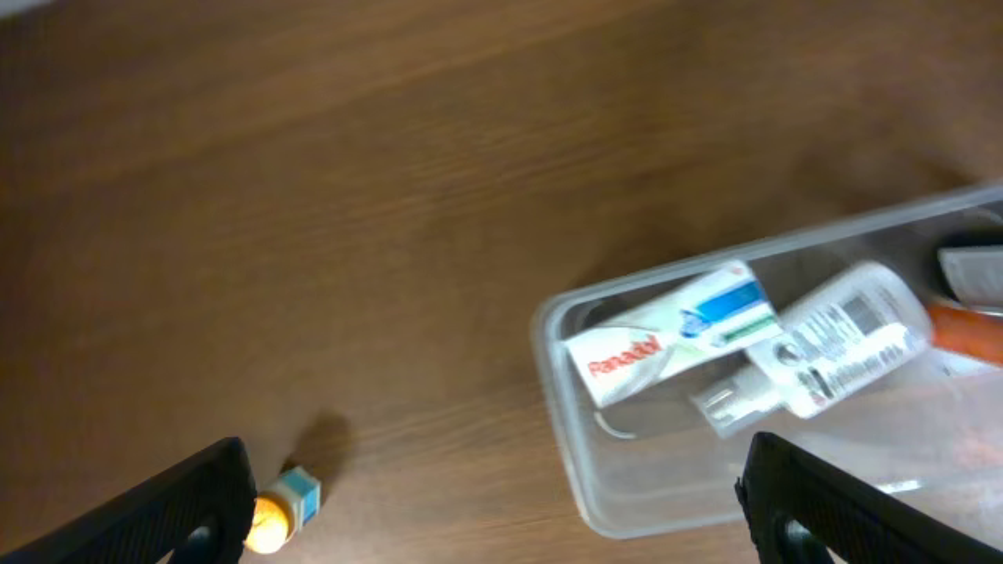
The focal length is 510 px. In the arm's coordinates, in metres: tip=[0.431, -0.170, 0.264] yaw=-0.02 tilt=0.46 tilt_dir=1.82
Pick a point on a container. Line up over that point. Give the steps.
Container: at (911, 433)
Going straight down, the gripper lands at: (550, 324)
Gap right in the picture ~ 0.242 m
Gap up in the picture ~ -0.068 m
Picture right, in the arm's axes = (cos(yaw), sin(yaw)) = (cos(-0.02), sin(-0.02)) = (1.000, -0.020)
Picture up, in the arm's axes = (-sin(yaw), cos(yaw)) = (0.020, 1.000)
Move = gap right * picture right + gap up * picture up = 0.242 * (1.000, -0.020) + (-0.068) * (0.020, 1.000) = (0.241, -0.073) m
Goal = tip + move = (0.431, -0.170) + (0.241, -0.073) = (0.672, -0.243) m
Length of the move = sqrt(0.241**2 + (-0.073)**2) = 0.252 m
Lined up before moving (within 0.02 m)? 0.252 >= 0.02, so no
